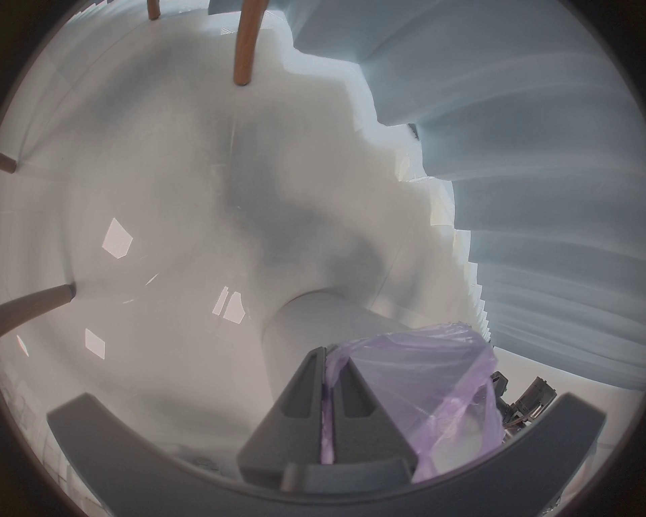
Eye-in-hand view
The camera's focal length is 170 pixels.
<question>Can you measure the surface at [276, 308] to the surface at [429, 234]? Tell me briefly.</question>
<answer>Approximately 423 millimeters.</answer>
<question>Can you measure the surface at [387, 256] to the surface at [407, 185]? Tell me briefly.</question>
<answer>Approximately 176 millimeters.</answer>
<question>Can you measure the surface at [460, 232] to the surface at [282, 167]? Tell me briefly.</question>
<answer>Approximately 628 millimeters.</answer>
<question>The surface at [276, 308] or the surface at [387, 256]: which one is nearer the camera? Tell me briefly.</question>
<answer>That's the surface at [276, 308].</answer>
